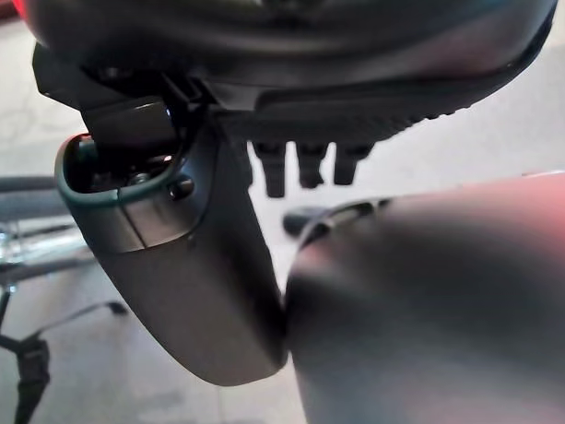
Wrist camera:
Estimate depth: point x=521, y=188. 8.8cm
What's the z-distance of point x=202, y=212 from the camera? 6.1cm
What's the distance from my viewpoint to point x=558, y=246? 7.3cm
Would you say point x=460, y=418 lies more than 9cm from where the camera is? no
